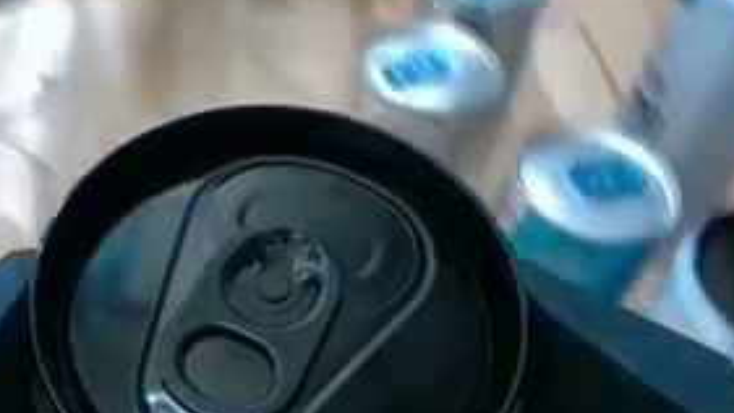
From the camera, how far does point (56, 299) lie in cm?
9.5

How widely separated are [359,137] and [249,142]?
14 millimetres

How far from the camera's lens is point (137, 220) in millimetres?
103

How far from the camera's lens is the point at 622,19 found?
595 millimetres

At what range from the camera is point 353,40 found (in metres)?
0.545

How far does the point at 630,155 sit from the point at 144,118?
27.2 centimetres

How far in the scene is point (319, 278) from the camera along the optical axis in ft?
0.332

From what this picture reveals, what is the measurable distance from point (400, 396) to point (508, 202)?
0.204 meters

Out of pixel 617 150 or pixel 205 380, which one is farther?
pixel 617 150

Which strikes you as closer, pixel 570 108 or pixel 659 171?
pixel 659 171

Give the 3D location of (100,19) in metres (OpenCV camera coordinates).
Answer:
(-0.173, -0.122, 0.527)

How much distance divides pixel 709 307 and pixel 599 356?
0.540ft

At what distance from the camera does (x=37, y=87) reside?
47.6 centimetres

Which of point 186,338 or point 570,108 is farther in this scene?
point 570,108

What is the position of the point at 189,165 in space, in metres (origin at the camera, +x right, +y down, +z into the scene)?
(-0.023, -0.005, 0.108)

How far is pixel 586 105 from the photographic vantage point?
1.738ft

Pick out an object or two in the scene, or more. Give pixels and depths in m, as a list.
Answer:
- black-topped soda can (278, 325): 0.098 m

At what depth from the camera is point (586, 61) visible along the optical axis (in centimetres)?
55.8
